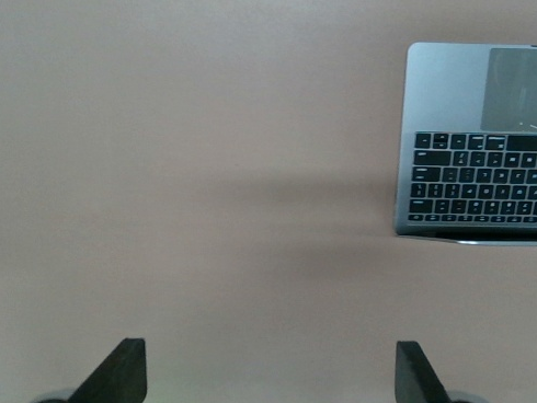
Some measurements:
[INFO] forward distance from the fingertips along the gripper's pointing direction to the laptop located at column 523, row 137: 299 millimeters.
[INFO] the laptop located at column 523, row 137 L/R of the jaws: Right.
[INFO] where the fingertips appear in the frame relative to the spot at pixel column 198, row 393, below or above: Above.
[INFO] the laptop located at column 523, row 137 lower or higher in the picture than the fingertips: Higher.
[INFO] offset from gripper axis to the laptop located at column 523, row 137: Right 251 millimeters, up 92 millimeters.
